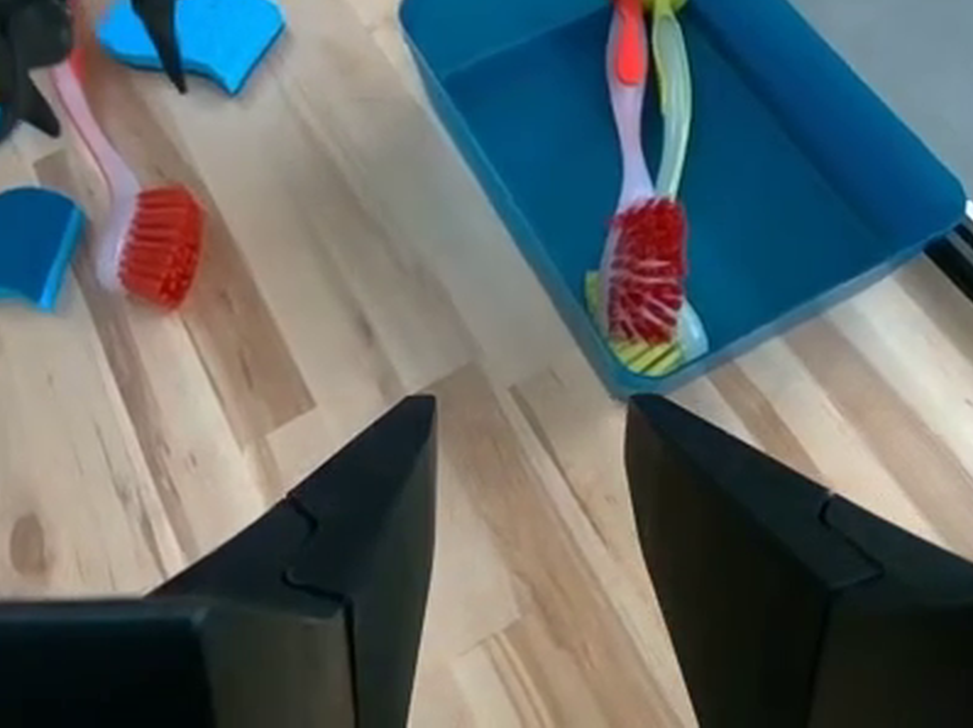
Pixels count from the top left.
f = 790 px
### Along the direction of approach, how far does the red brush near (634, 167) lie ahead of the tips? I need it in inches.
Approximately 11.8 in.

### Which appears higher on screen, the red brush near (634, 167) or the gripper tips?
The red brush near (634, 167).

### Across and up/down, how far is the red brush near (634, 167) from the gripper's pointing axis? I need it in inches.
2.8 in right, 1.1 in down.

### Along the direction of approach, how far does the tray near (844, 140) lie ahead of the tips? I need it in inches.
Approximately 12.6 in.

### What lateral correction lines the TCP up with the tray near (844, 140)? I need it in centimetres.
18.6 cm right.

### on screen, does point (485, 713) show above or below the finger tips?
Below.

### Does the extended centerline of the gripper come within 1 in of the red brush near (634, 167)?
Nope.

